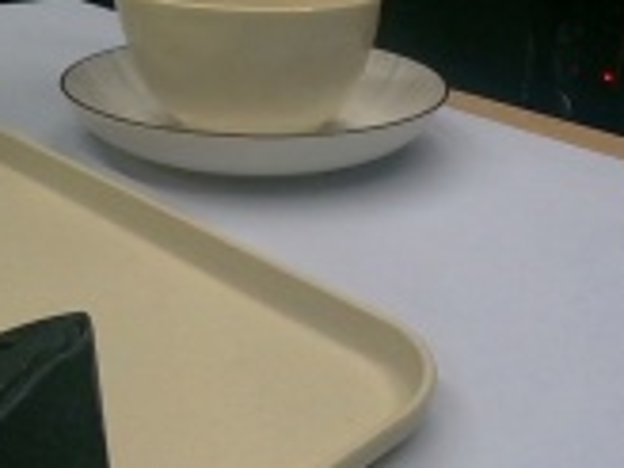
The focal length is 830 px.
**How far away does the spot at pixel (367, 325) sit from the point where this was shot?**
23.7 cm

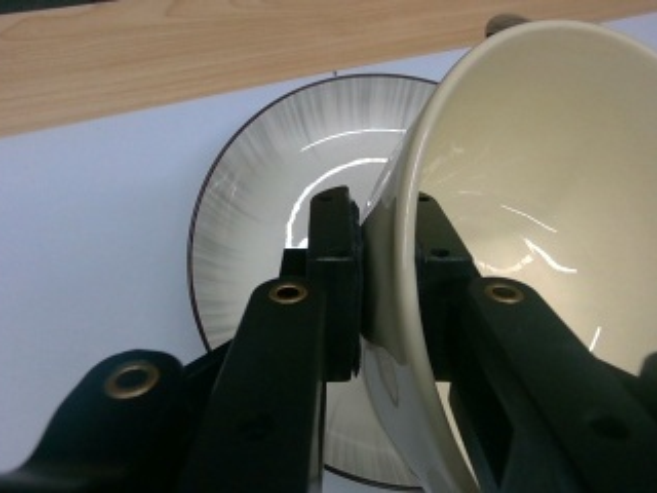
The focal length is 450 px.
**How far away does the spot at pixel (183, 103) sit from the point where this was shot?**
23.7 cm

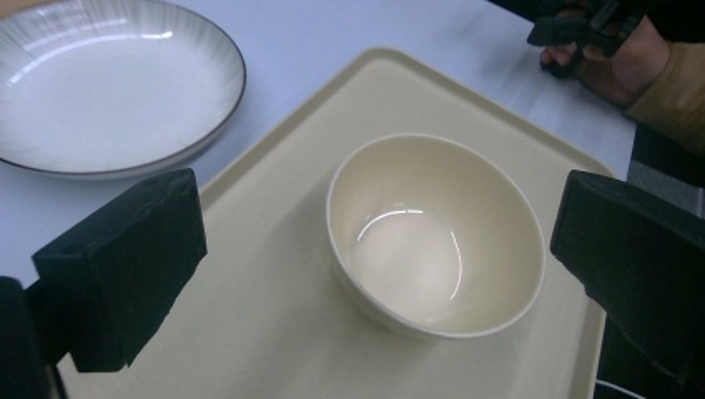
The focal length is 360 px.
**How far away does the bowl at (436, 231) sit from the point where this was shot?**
25.6 cm

